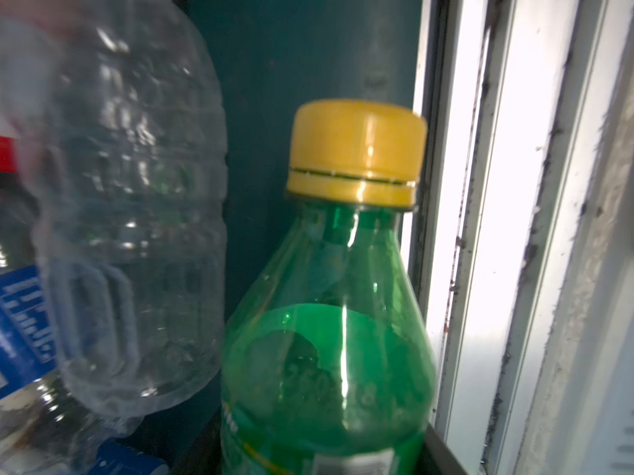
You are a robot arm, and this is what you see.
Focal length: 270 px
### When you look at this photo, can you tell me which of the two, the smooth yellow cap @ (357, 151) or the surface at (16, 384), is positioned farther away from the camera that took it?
The surface at (16, 384), by depth.

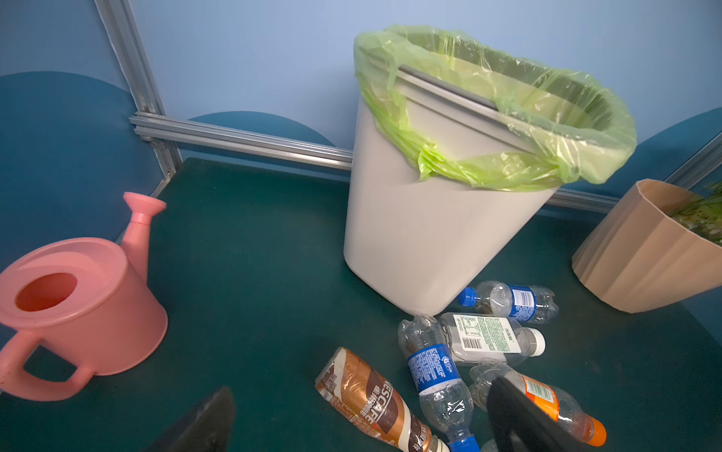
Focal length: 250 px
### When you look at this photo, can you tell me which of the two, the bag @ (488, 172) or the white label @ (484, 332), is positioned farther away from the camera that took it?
The white label, by depth.

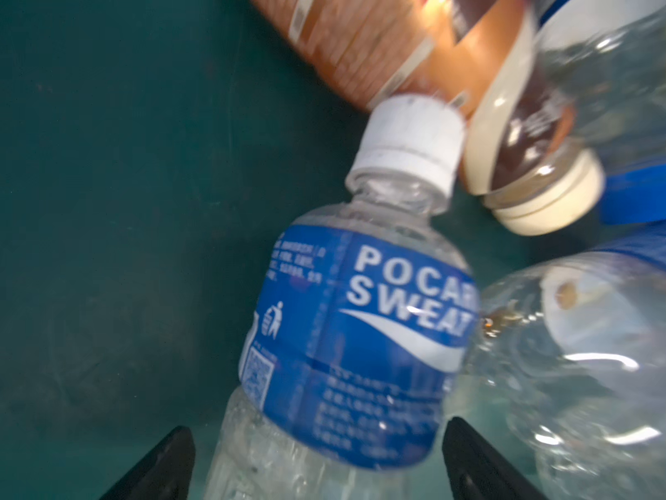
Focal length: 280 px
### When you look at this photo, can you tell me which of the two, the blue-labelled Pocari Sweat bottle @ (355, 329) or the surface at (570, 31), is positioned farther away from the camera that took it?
The surface at (570, 31), by depth.

